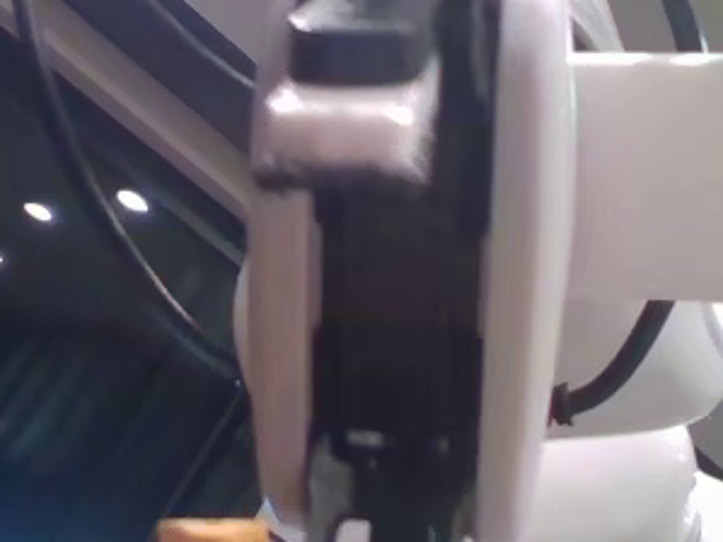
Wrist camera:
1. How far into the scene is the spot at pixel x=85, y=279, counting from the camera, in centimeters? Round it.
347 centimeters
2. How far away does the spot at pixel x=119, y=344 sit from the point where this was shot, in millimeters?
3502 millimeters
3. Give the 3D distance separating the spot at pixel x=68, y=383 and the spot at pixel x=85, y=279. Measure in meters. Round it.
0.25 meters
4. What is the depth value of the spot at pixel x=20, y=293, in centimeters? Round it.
339 centimeters
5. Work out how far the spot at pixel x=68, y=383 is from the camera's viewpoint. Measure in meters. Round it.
3.42 meters
